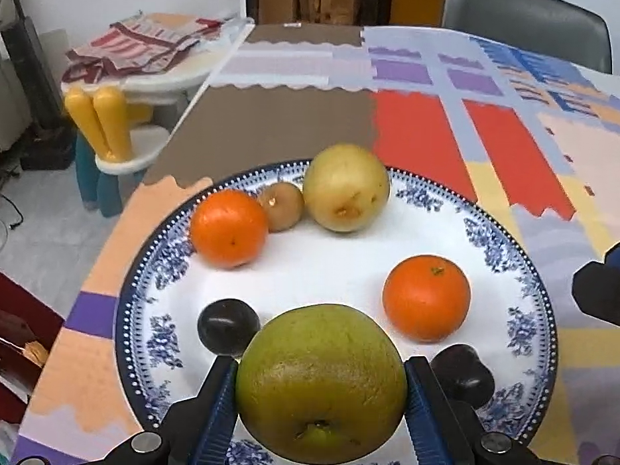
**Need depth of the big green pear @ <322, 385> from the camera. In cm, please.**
9.5 cm

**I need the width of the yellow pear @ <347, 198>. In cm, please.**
4.7 cm

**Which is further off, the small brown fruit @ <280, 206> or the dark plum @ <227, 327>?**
the small brown fruit

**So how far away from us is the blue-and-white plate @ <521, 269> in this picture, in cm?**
20.7 cm

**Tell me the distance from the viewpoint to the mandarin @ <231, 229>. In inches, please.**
7.6 in

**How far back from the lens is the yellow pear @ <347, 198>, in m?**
0.206 m

